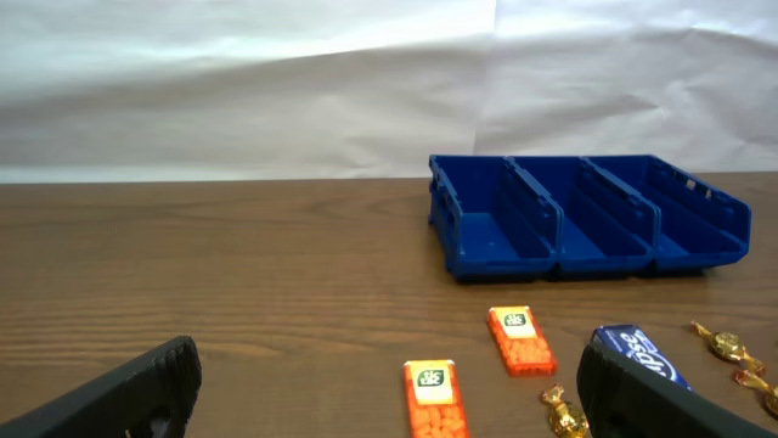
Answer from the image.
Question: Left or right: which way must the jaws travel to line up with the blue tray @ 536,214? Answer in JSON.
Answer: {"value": "right"}

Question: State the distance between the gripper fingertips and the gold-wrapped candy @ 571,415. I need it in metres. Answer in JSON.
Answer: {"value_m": 0.24}

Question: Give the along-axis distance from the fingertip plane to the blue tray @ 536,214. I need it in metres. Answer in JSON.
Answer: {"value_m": 0.30}

